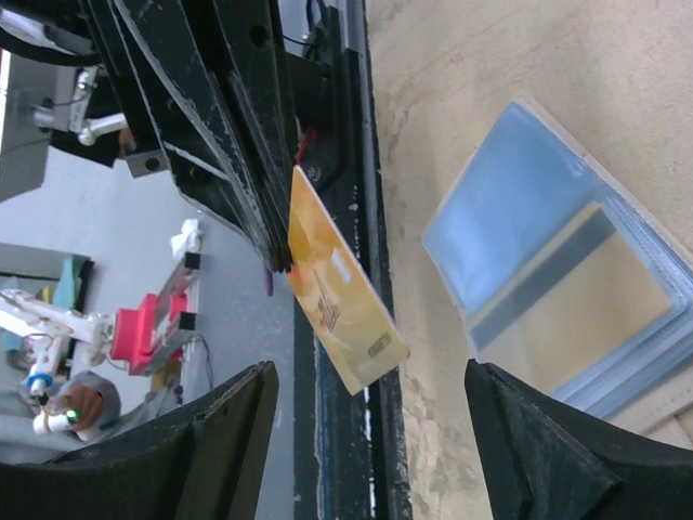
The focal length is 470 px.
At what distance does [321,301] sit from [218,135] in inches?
2.65

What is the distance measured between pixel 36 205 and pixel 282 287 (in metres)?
2.633

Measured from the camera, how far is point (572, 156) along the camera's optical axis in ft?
0.644

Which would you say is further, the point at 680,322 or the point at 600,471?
the point at 680,322

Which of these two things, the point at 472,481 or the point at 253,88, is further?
the point at 472,481

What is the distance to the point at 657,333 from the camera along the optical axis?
15.0cm

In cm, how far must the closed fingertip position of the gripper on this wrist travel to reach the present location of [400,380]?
15.8

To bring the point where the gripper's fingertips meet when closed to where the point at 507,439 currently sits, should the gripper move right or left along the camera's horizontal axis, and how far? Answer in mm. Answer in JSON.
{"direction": "right", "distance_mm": 27}

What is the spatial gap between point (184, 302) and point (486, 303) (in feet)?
2.500

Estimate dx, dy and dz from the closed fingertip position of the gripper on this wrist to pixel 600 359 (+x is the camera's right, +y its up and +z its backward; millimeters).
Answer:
(85, -8, -18)

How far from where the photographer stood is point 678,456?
5.9 centimetres

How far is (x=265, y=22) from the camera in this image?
171 millimetres

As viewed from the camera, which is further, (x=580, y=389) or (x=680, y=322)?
(x=580, y=389)

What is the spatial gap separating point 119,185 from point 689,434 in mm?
2985

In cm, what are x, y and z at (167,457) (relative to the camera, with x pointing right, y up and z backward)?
(-2.6, -2.9, -7.0)

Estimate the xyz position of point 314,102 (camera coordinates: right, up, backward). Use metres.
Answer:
(-0.029, 0.146, -0.439)

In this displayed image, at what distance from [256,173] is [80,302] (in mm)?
2714

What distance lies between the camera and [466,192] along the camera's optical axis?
25.2 cm

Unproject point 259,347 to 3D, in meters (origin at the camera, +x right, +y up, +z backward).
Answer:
(-0.092, -0.093, -0.506)

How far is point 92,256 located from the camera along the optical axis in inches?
103.51

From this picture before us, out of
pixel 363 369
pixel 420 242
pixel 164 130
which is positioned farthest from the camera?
pixel 420 242

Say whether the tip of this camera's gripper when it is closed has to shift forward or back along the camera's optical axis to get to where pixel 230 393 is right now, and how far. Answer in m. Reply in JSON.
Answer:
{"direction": "back", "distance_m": 0.044}

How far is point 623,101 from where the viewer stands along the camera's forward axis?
189mm

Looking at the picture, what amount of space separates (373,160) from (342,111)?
0.073 metres

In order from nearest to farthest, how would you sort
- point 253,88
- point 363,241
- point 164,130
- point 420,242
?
point 253,88 < point 164,130 < point 420,242 < point 363,241

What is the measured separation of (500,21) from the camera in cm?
26.5

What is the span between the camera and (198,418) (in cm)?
8.9
